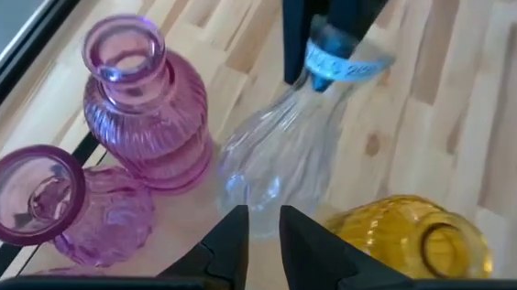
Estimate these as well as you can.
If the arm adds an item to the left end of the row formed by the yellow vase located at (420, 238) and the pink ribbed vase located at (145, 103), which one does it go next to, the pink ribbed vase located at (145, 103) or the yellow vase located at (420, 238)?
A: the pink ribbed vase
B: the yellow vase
A: the pink ribbed vase

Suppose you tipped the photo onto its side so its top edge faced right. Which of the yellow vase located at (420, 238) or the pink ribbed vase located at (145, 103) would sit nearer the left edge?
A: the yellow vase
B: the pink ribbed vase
A: the yellow vase

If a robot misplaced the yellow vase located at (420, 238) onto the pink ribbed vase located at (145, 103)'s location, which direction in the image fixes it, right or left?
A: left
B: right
B: right

